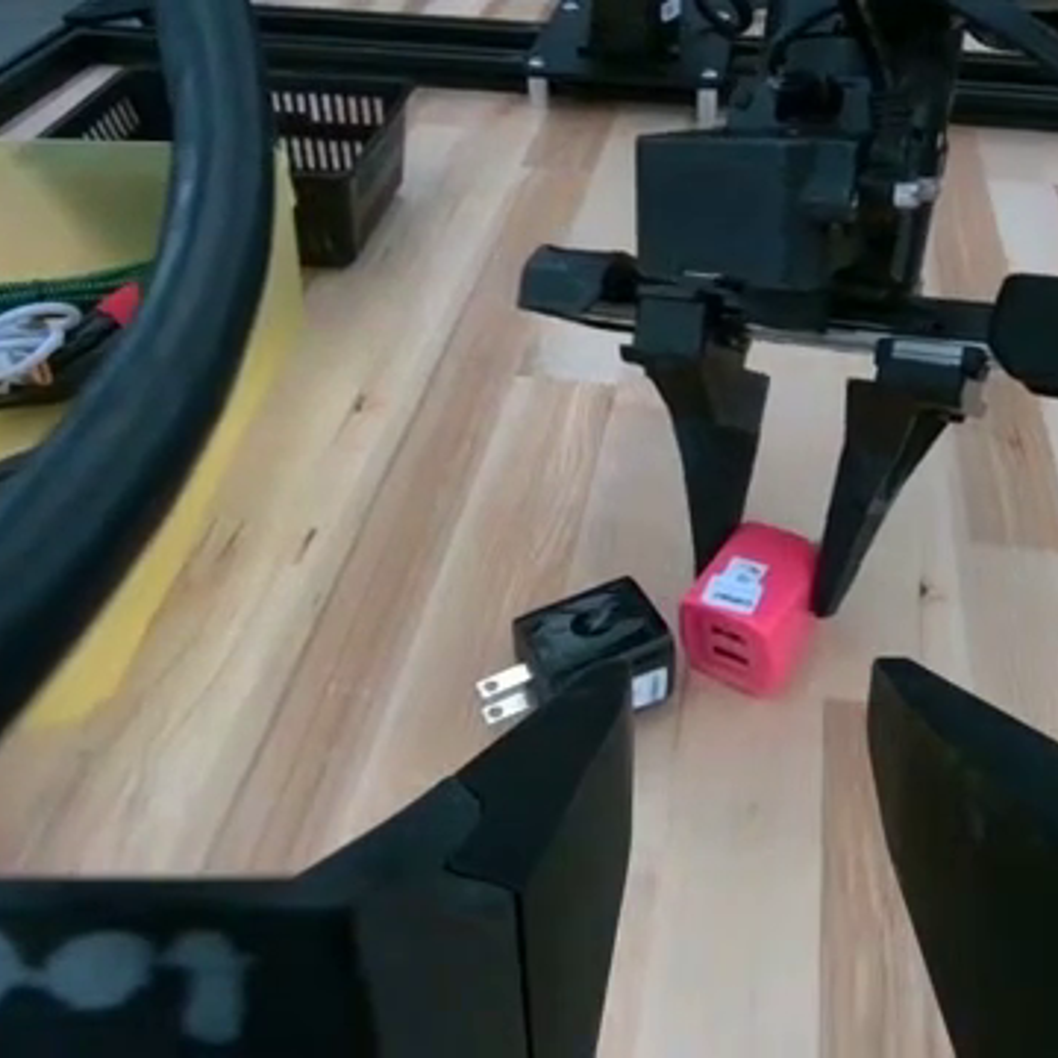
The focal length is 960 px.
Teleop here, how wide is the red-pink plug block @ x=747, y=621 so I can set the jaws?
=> 37 millimeters
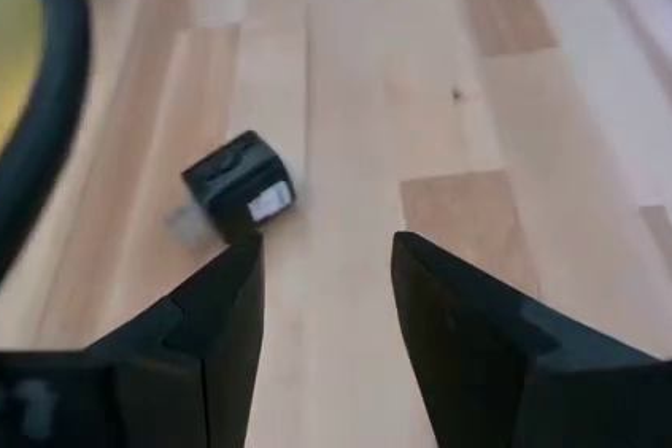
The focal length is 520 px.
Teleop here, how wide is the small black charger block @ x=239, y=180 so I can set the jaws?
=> 39 millimeters
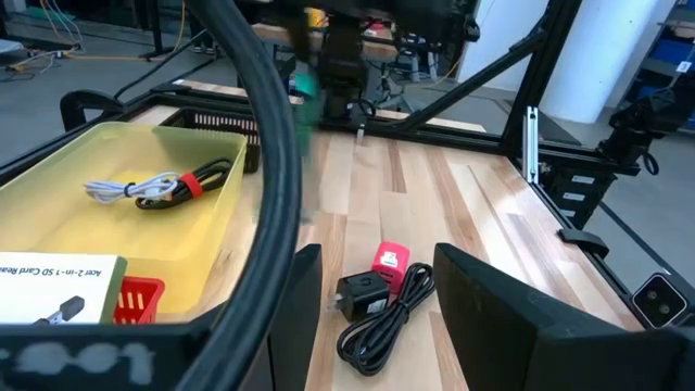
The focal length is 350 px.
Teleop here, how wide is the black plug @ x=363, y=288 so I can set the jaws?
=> 48 millimeters
